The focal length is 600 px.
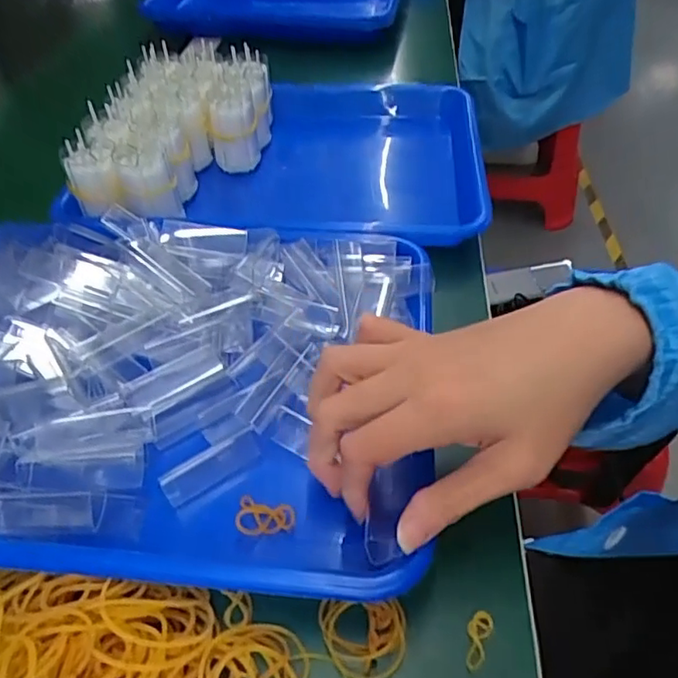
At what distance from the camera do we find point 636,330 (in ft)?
0.82

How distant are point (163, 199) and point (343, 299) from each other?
17.5cm

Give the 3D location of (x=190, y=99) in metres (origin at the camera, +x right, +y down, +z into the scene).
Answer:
(-0.120, -0.194, 0.484)

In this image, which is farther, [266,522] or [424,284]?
[424,284]

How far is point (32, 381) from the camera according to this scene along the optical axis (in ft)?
1.06

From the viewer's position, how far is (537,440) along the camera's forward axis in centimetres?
24.4

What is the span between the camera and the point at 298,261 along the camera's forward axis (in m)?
0.38

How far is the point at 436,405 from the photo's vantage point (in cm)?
24.1

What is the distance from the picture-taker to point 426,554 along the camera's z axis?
0.25 metres

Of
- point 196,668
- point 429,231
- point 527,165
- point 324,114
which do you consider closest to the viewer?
point 196,668

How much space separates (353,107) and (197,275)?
29.5 cm

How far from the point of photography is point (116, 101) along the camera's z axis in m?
0.48

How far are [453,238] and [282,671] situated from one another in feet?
0.97

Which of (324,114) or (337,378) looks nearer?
(337,378)

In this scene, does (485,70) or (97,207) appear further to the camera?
(485,70)

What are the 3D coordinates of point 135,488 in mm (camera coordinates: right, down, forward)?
(-97, 71, 284)

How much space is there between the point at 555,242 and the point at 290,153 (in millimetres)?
1308

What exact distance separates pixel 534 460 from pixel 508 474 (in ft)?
0.04

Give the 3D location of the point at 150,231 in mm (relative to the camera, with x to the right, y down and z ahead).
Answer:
(-126, -71, 398)

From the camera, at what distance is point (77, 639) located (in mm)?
231

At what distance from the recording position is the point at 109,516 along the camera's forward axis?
280 millimetres

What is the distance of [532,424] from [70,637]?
0.657 feet

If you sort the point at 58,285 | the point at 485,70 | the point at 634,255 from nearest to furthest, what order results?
the point at 58,285, the point at 485,70, the point at 634,255
